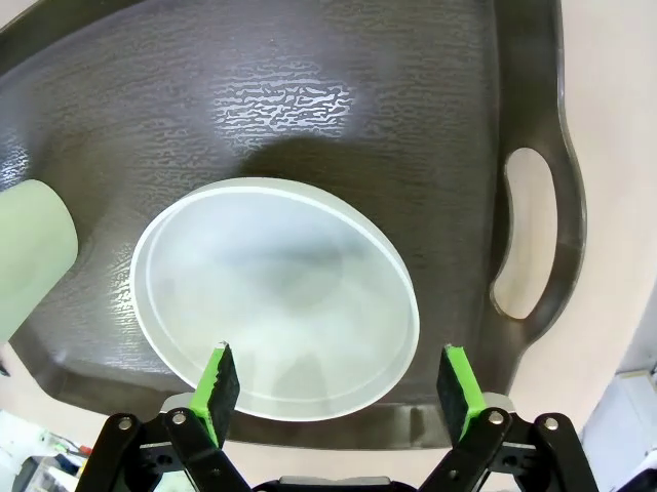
depth separation pixel (264,431) to pixel (622,397) (inches): 42.2
range pixel (423,394) to pixel (264,431) (inches): 4.4
range to pixel (423,394) (inches): 8.9
3D dist pixel (349,325) to pixel (329,51) (inches): 4.8
